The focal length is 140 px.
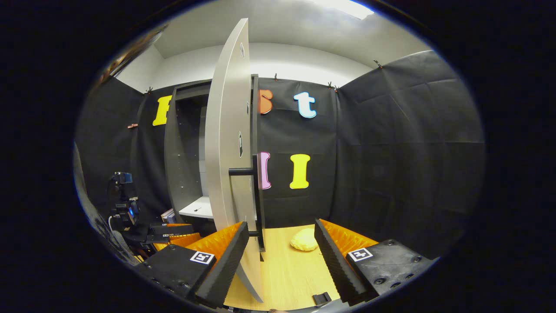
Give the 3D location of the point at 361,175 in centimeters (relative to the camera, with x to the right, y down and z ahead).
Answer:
(64.4, 14.1, 95.0)

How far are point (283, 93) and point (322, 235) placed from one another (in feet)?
4.082

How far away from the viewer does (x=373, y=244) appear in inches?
2.62

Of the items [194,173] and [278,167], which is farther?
[278,167]

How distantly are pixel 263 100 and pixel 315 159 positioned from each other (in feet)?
2.372

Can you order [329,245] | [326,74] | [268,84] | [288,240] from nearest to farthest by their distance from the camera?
[329,245] → [288,240] → [268,84] → [326,74]

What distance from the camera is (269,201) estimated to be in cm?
110.7

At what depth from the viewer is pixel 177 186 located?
49.2 cm

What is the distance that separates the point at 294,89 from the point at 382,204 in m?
1.290

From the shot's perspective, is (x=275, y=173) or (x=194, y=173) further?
(x=275, y=173)

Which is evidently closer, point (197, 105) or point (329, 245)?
point (329, 245)

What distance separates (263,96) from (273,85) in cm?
16.8

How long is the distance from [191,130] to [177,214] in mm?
502

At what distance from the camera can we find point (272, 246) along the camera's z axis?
2.442 ft

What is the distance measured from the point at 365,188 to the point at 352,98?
88.1 centimetres

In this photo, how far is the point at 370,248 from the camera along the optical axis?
0.057 meters

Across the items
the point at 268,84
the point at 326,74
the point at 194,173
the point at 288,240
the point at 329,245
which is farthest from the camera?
the point at 326,74

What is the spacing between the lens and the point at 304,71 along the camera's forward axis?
1.216m

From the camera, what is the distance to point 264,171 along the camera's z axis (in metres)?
1.088

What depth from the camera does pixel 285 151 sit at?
1.119m

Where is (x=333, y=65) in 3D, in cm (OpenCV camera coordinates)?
(73.7, -143.9, 135.8)

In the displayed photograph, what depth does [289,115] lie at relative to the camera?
1.119 m

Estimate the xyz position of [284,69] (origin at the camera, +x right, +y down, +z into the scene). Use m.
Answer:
(0.053, -1.067, 1.158)
